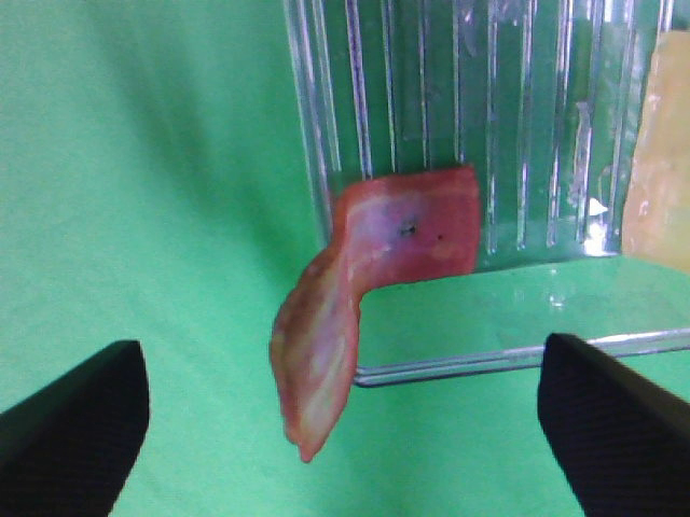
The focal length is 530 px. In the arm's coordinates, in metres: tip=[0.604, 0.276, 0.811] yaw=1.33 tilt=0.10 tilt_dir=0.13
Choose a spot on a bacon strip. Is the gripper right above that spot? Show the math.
Bacon strip: pixel (373, 281)
Where the gripper would land: (339, 338)
Error right in the image ≈ 0.016 m
Error up in the image ≈ -0.018 m (as if seen from straight overhead; perspective puts the point's pixel above the landing spot)
Image right, in the arm's axes = (cos(yaw), sin(yaw)) = (cos(1.33), sin(1.33)) = (0.238, 0.971)
Image up, in the arm's axes = (-sin(yaw), cos(yaw)) = (-0.971, 0.238)
Move = error right × image right + error up × image up = 0.016 × (0.238, 0.971) + (-0.018) × (-0.971, 0.238) = (0.021, 0.011) m
Goal = tip + move = (0.604, 0.276) + (0.021, 0.011) = (0.625, 0.287) m
Distance to move = √(0.021² + 0.011²) = 0.024 m
Lined up (within 0.02 m)? 0.024 ≥ 0.02, so no
